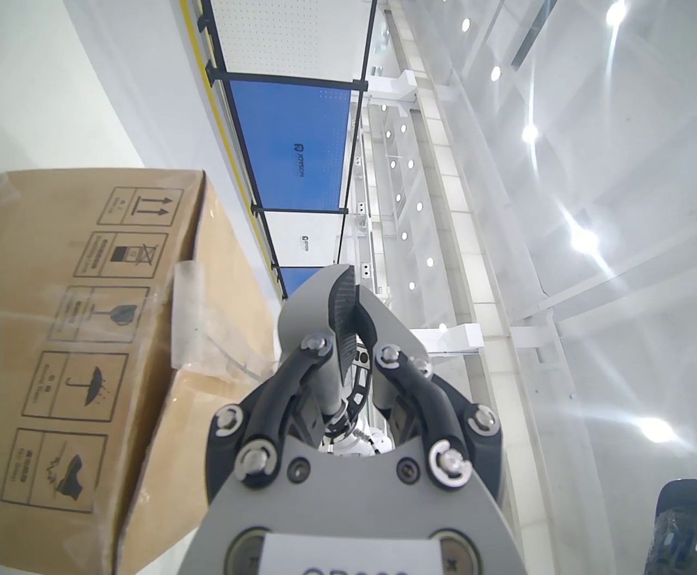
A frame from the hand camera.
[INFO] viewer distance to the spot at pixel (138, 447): 12.0 cm
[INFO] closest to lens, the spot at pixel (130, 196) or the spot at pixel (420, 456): The spot at pixel (420, 456)
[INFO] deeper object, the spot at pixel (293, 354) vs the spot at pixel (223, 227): The spot at pixel (223, 227)
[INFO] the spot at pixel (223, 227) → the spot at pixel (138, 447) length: 16.4 cm
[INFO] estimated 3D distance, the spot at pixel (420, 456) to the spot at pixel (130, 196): 22.3 cm
